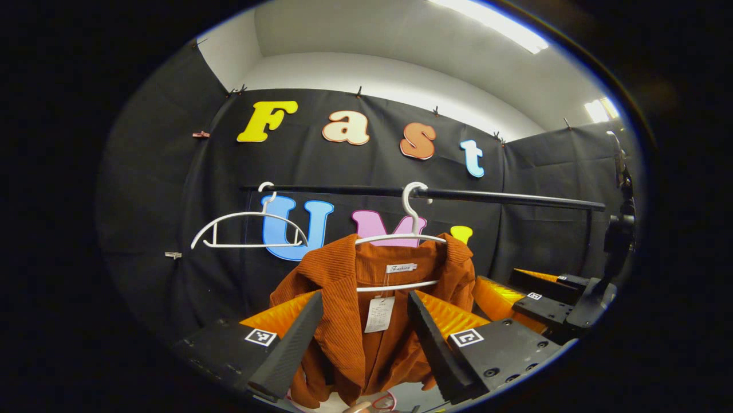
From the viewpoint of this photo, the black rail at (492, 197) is 9.0 inches away.
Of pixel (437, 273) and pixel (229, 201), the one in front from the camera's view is pixel (437, 273).
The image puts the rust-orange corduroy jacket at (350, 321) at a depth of 7.4 inches.
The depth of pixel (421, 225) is 31.2 inches.
